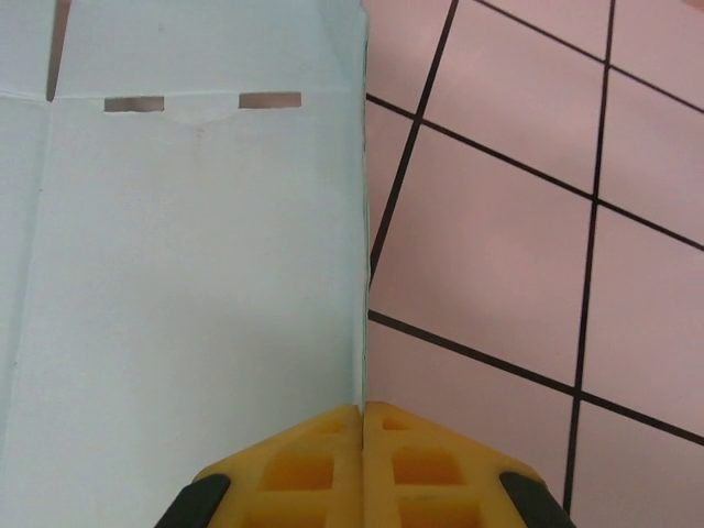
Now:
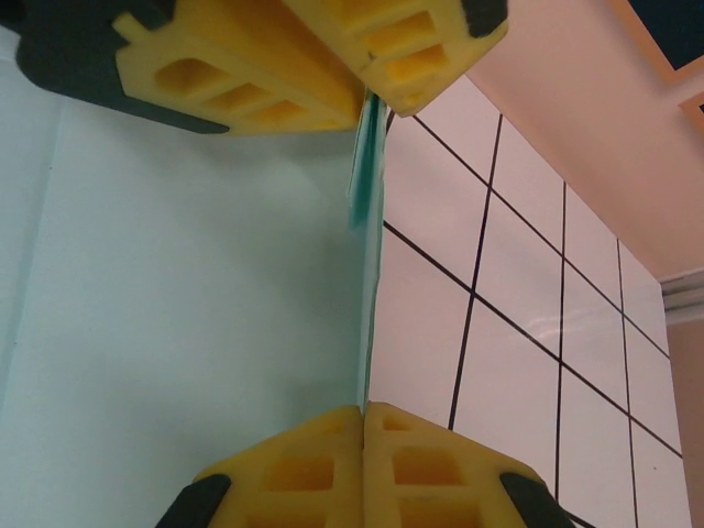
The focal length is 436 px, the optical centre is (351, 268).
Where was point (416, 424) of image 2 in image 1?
on the gripper
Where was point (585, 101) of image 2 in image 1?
out of view
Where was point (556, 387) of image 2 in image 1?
out of view
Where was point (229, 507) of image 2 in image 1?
on the gripper
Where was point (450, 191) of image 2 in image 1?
[546, 82]
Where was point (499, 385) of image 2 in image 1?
[651, 310]
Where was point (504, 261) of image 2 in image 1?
[640, 153]
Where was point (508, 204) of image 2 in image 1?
[639, 79]
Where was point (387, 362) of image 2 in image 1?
[480, 298]
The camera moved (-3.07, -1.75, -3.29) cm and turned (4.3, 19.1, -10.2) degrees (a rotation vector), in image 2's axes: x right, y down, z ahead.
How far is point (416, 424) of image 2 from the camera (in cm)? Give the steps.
Match in image 1: it moves with the camera, so can't triangulate
Depth by eye ≈ 7.9 cm
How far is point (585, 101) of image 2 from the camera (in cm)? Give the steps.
Match in image 1: out of view, so can't triangulate
Depth by eye ≈ 39.1 cm
